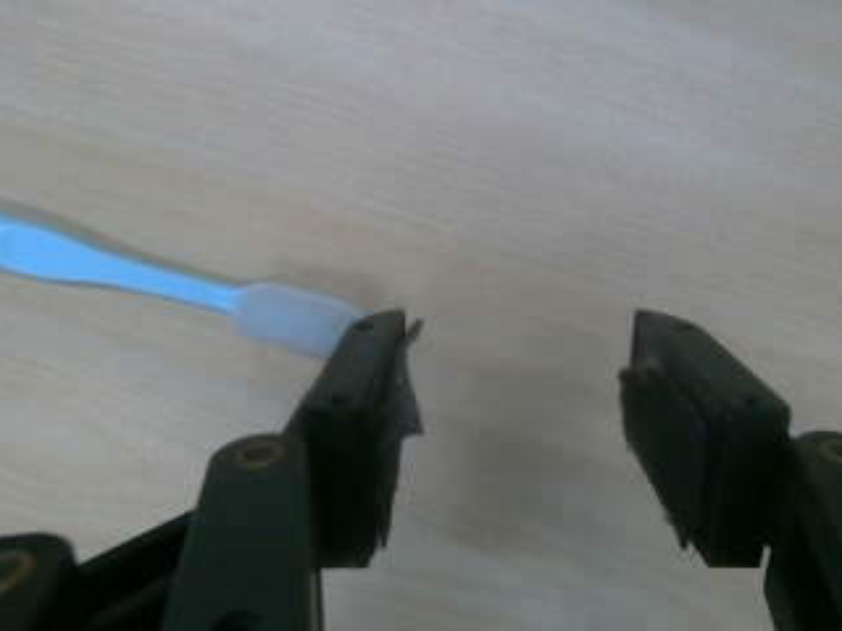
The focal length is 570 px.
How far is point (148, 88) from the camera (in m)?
0.14
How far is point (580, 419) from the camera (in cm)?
14.2
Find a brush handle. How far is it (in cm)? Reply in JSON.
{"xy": [1, 243], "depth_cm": 13.9}
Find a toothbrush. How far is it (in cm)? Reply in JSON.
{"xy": [298, 319], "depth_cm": 14.1}
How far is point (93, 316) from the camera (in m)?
0.14
